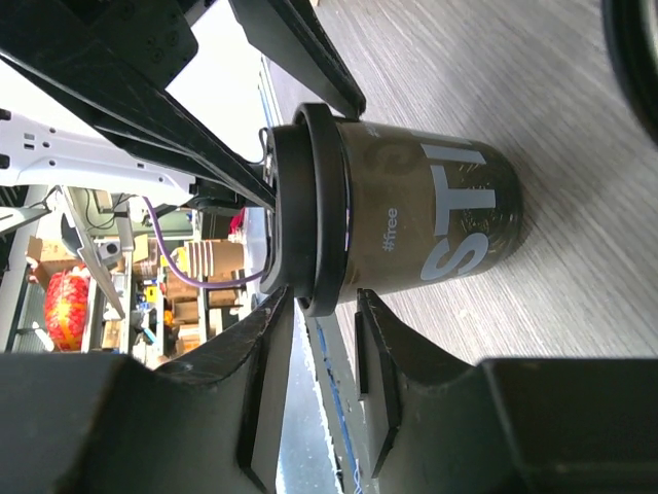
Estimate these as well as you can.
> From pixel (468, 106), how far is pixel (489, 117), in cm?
1.9 cm
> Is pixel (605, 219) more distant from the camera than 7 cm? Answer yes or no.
yes
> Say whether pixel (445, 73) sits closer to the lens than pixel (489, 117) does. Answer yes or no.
no
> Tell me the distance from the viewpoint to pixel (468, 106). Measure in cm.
21.4 cm
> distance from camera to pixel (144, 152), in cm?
17.5 cm
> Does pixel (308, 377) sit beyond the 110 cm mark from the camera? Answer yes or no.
no
